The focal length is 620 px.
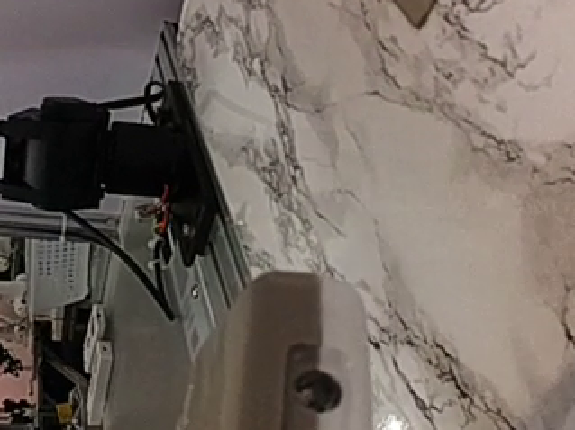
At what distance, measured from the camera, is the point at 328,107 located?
0.30 m

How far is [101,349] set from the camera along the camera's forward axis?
807 millimetres

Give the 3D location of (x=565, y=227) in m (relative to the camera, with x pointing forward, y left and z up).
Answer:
(0.165, -0.079, -0.004)

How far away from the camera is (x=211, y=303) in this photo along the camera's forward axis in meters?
0.44

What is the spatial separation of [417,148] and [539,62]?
67mm

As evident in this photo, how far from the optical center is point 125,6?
619 millimetres

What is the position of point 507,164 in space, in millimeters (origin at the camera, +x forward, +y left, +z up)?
(189, -70, 15)

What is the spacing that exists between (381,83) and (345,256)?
7.8cm

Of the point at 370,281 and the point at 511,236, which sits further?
the point at 370,281

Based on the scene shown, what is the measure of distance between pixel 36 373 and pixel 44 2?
127.07 inches

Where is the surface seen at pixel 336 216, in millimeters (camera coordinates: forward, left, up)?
(287, -22, -1)

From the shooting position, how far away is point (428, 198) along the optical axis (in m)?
0.23

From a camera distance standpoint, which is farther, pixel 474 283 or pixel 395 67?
pixel 395 67

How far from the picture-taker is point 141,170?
0.49 m

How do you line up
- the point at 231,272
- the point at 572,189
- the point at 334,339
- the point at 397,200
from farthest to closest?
the point at 231,272
the point at 397,200
the point at 572,189
the point at 334,339

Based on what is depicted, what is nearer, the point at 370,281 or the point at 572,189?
the point at 572,189

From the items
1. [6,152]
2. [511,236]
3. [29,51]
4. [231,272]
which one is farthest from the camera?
[29,51]

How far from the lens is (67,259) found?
1.01 m

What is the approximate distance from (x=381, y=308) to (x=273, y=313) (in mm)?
185

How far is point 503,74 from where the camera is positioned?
0.19 metres

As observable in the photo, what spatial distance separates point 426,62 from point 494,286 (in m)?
0.09

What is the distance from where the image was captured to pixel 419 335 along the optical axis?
22.4 cm

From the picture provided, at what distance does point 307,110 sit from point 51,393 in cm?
341.3
